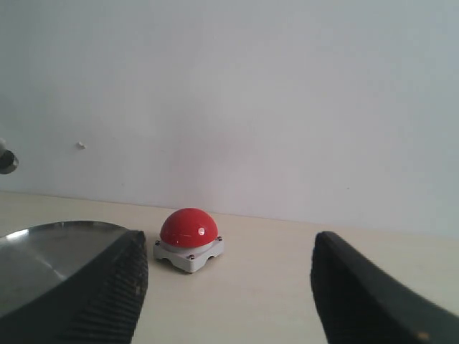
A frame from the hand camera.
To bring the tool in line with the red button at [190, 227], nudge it left.
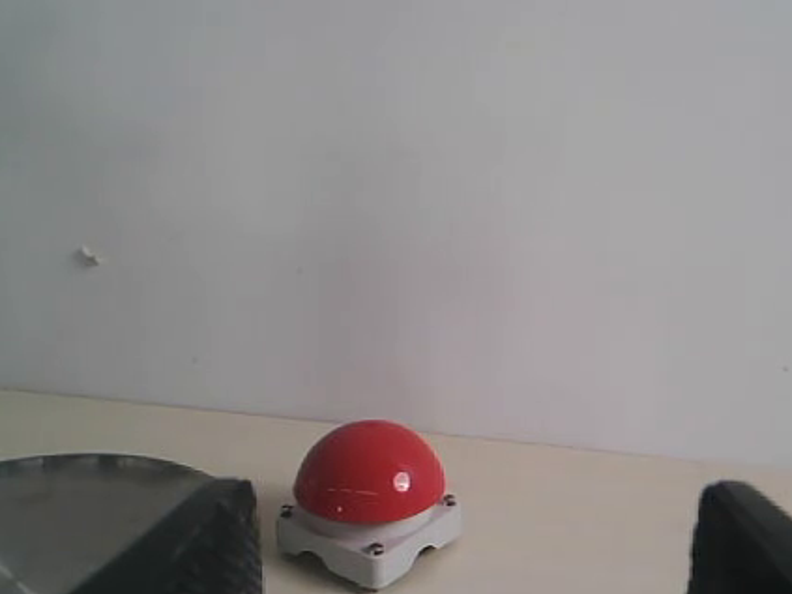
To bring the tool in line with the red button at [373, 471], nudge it left.
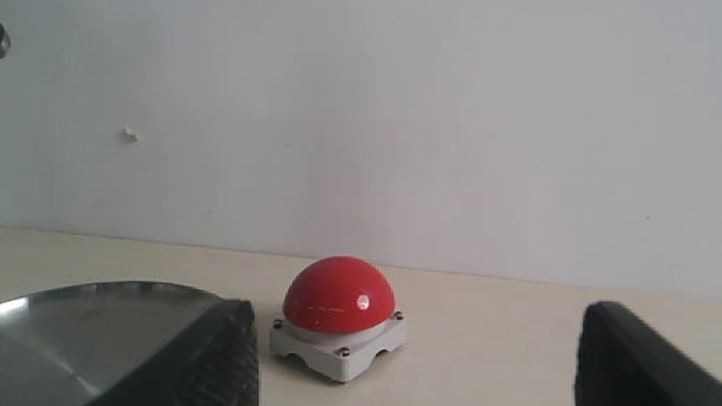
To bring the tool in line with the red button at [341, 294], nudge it left.
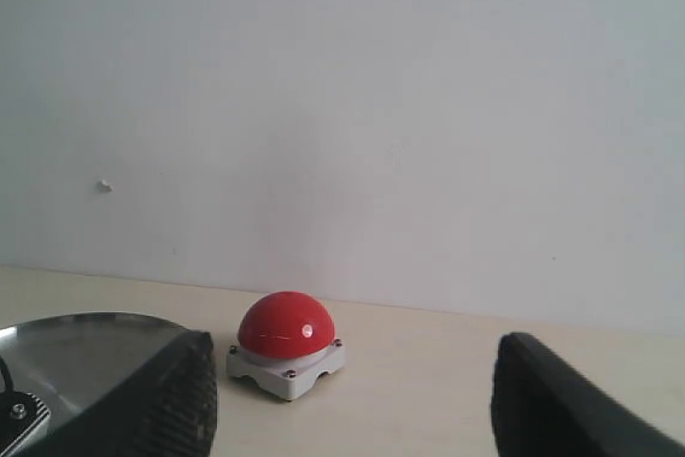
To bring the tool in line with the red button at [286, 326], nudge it left.
